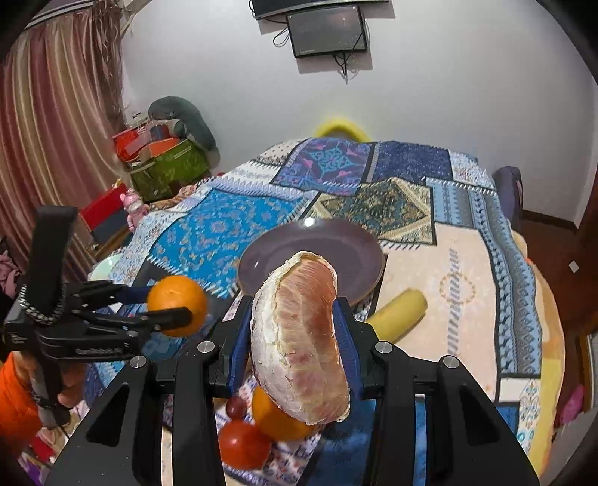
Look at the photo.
The distance separating the tomato located at (244, 443) and the plate located at (321, 243) is roughly 0.274 meters.
By my estimate, the tomato located at (244, 443) is 0.126 meters from the camera.
The straight-line distance between the peeled pomelo segment located at (299, 337) and the spot at (165, 109) is 1.740 meters.
Of the peeled pomelo segment located at (299, 337) and the plate located at (321, 243), the one sitting further away is the plate.
Looking at the spot at (387, 356) and the spot at (165, 109), the camera sits closer to the spot at (387, 356).
